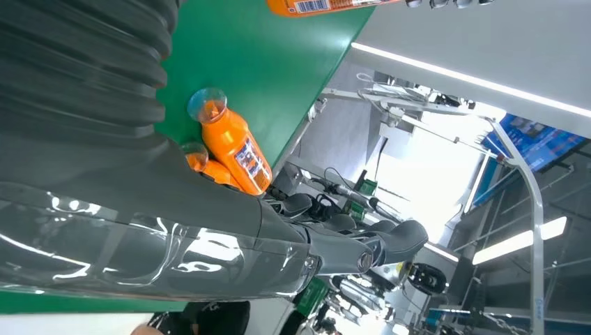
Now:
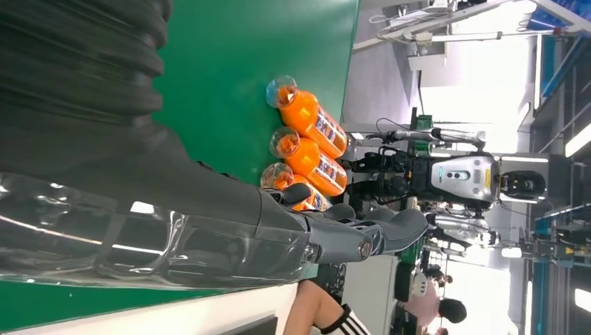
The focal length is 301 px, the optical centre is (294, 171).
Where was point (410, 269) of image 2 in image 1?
[301, 321]
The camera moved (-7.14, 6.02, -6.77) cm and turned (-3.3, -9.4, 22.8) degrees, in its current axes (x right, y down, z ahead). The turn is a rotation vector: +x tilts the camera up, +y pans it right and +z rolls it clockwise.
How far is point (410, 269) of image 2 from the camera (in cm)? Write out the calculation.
Same point in image 1: (301, 321)
Lens distortion: small
Without the rotation = (301, 321) rotated by (3.3, 9.4, -22.8) degrees = (404, 281)
Disparity in y = 281 - 269 = 12 px
Pixels from centre = 281 - 171 = 110 px
Depth = (focal length * move down - pixels from centre * move ahead) / disparity = (301 * 6.02 - 110 * (-6.77)) / 12 = (1812.02 - (-744.7)) / 12 = 2556.72 / 12 = 213.1 cm
